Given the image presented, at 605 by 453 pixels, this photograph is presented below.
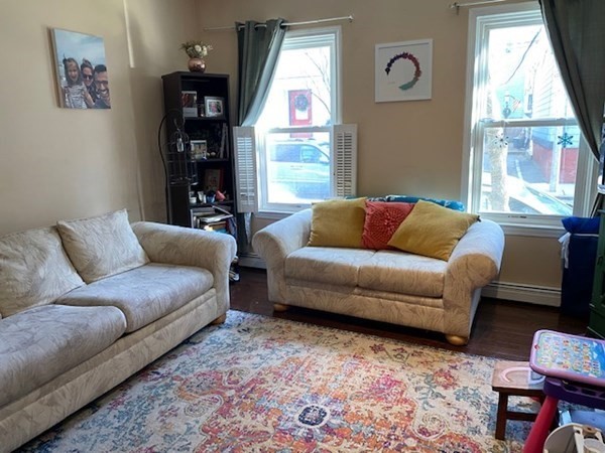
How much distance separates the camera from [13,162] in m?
2.73

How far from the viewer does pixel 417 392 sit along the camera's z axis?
7.35 feet

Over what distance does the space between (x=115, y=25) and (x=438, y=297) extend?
3084 millimetres

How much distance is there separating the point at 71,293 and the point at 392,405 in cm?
185

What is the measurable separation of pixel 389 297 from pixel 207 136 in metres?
2.29

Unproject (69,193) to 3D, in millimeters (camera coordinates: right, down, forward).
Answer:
(-1636, -230, 3100)

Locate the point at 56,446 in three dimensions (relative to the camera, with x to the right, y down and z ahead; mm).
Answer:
(-1069, 959, 1926)

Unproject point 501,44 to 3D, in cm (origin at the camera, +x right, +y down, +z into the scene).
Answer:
(145, -133, 323)

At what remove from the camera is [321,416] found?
2076 millimetres

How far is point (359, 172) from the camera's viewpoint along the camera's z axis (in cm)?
378

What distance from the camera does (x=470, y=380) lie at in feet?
7.64

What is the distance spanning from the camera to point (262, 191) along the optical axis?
4254mm

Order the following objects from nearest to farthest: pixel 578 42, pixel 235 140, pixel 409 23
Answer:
pixel 578 42, pixel 409 23, pixel 235 140

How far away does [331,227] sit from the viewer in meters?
3.35

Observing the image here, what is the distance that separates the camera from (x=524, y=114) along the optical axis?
3.25 metres

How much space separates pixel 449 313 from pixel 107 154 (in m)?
2.72

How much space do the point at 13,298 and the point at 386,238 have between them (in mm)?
2295

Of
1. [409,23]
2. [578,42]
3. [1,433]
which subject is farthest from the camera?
[409,23]

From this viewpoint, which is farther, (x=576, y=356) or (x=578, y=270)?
(x=578, y=270)

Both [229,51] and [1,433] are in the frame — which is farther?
[229,51]

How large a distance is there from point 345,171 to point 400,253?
1017mm

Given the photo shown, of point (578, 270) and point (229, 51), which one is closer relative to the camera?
point (578, 270)

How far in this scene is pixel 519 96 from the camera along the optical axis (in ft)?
10.6
